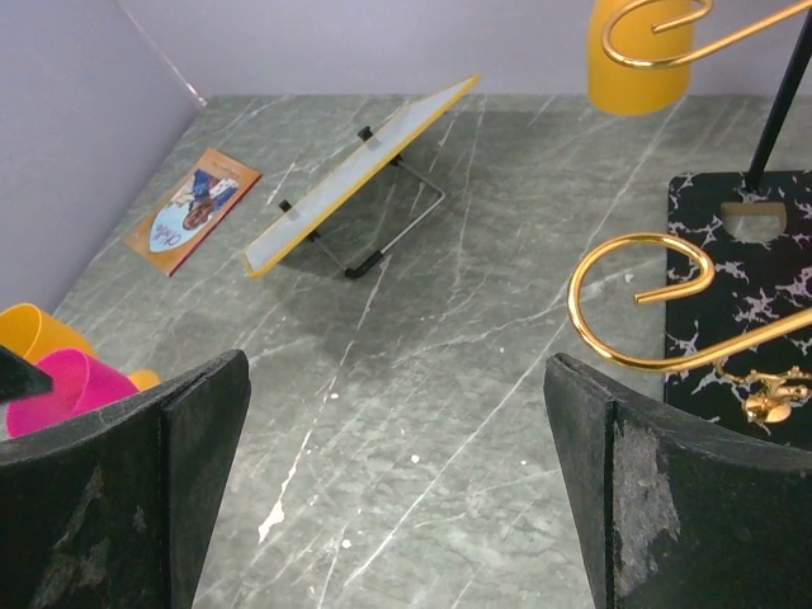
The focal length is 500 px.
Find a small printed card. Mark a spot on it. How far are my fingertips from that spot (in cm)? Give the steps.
Where the fingertips would meet: at (405, 357), depth ≈ 14.9 cm
Small printed card: at (193, 208), depth ≈ 73.9 cm
Ahead = object depth − fingertip depth = 73.9 − 14.9 = 59.0 cm
Right of the fingertips ≈ -32.8 cm
Down from the fingertips ≈ -15.4 cm
Straight-line distance = √(ahead² + right² + down²) = √(59.0² + (-32.8)² + (-15.4)²) = 69.2 cm
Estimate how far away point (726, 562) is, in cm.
6.5
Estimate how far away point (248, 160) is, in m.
0.768
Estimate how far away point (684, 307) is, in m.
0.430
